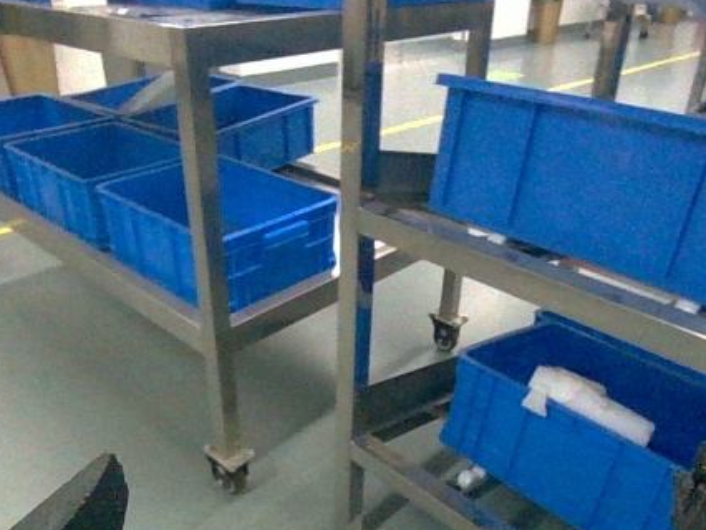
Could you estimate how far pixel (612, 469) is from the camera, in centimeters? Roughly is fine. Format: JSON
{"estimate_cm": 90}
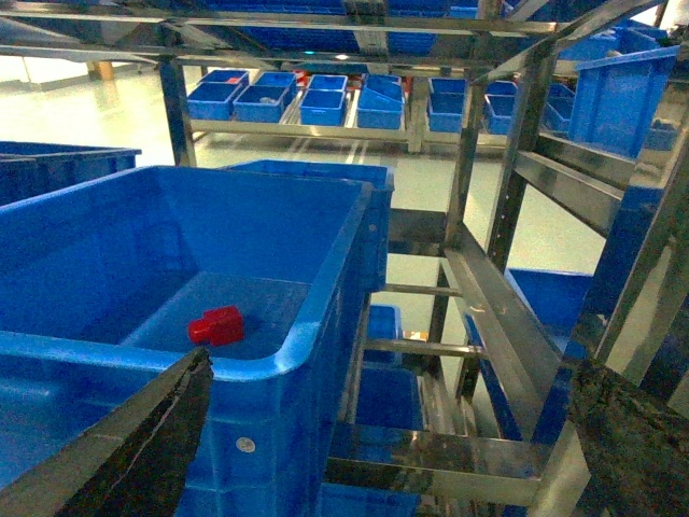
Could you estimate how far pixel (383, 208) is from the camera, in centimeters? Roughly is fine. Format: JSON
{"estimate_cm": 64}
